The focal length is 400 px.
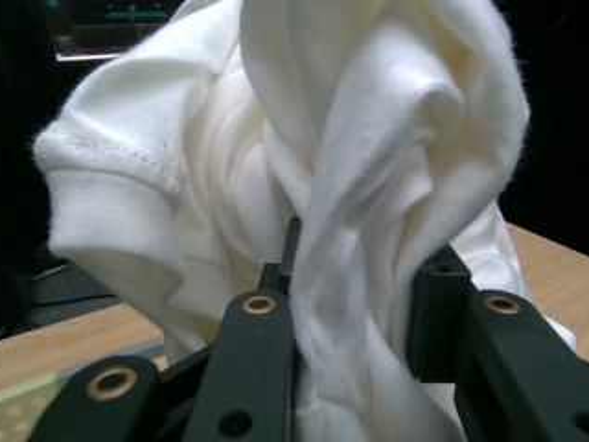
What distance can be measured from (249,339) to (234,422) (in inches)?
0.60

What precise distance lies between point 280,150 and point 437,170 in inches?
1.69

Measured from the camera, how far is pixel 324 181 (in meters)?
0.072

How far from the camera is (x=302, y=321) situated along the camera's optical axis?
7.3 cm

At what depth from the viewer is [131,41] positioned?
5.039 ft

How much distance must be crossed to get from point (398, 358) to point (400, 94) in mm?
52

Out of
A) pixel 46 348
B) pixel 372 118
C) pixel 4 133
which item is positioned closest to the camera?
pixel 372 118

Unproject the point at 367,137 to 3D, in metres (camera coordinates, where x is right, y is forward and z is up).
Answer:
(0.013, 0.068, 0.014)

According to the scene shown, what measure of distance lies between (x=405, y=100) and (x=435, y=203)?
0.023 metres

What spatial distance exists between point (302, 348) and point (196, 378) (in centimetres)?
1.9

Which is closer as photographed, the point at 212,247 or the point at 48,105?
the point at 212,247

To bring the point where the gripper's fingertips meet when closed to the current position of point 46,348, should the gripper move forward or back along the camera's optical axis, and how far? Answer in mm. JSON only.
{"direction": "forward", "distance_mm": 338}

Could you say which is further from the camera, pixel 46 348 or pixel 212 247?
pixel 46 348

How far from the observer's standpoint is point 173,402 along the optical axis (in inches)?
2.63

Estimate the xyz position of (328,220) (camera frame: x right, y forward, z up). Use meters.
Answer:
(0.006, 0.071, 0.000)

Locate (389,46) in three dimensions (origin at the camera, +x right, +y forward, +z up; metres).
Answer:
(0.017, 0.069, 0.031)

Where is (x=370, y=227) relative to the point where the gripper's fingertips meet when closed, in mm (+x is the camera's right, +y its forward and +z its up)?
(-2, -35, 5)

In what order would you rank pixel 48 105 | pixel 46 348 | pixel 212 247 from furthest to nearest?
pixel 48 105, pixel 46 348, pixel 212 247

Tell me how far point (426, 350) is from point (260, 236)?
0.060 m

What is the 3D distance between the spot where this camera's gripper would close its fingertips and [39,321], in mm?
1660

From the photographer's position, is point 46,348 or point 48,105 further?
point 48,105

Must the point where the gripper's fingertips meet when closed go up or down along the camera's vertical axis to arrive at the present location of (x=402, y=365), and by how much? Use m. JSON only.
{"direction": "down", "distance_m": 0.022}

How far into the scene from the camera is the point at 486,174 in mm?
73

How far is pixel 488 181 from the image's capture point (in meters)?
0.073

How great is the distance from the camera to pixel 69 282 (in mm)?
1672

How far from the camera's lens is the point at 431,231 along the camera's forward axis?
0.077 m

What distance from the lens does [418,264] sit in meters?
0.078
